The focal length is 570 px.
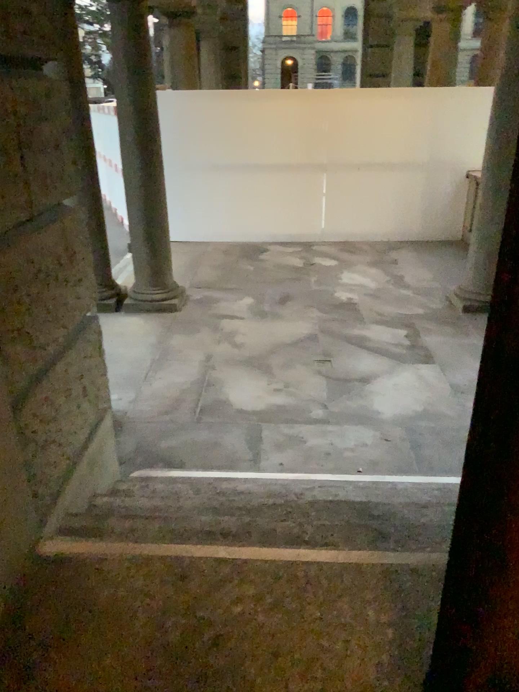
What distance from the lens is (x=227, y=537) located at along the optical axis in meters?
2.12

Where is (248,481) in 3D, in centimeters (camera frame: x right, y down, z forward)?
(-5, 79, 316)

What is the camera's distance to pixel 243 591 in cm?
177

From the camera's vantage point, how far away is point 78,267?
8.04ft

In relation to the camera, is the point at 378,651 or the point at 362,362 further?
the point at 362,362

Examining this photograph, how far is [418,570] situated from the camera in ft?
6.03

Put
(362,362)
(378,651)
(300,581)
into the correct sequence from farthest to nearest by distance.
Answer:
1. (362,362)
2. (300,581)
3. (378,651)

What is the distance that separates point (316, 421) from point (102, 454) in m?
1.72

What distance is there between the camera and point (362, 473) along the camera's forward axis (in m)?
3.46

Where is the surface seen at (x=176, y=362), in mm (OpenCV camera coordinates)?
(-716, 206, 4965)

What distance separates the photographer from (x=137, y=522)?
89.8 inches

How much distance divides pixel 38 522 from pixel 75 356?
715mm

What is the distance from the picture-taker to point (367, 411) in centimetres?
422

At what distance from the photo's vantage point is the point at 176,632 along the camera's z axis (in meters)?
1.63

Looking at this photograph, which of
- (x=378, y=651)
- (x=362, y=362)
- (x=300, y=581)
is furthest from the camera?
(x=362, y=362)

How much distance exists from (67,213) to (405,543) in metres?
1.84

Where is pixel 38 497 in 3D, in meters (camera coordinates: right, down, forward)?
(-0.78, 0.56, 2.03)

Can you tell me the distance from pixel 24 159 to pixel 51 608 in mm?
1435

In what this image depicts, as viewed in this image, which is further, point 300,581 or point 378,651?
point 300,581

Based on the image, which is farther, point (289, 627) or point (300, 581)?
point (300, 581)

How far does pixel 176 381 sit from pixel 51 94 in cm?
284

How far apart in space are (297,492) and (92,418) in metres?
1.08

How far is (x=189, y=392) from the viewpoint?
14.8ft
